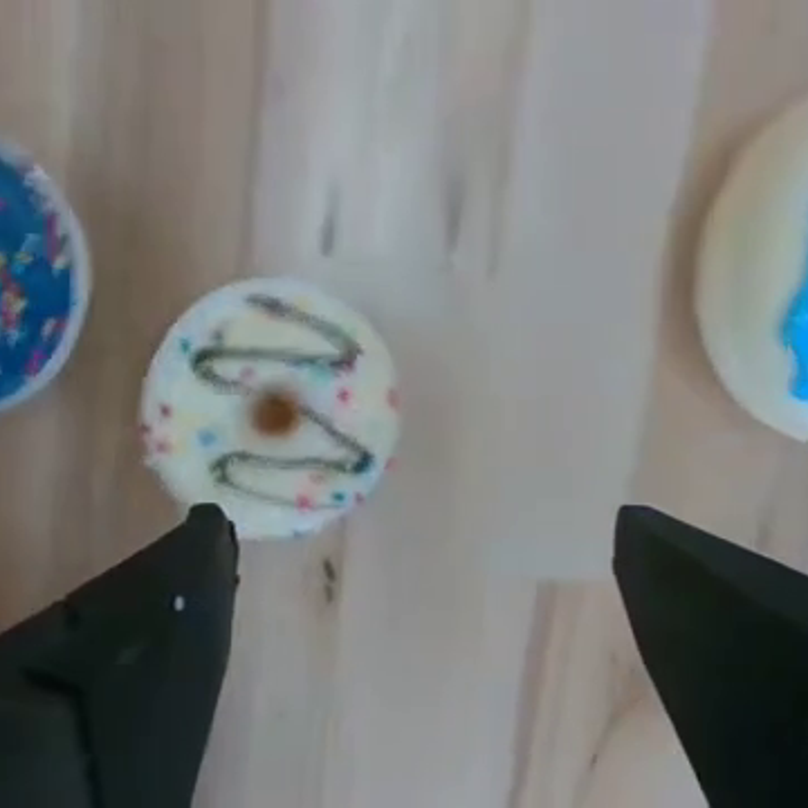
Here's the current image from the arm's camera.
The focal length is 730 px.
In the frame, is the small white donut at (268,411) right or left of the jaws? left
Would the fingertips end up short of the small white donut at (268,411) if the gripper moved forward exactly 1 centimetre? Yes or no? yes
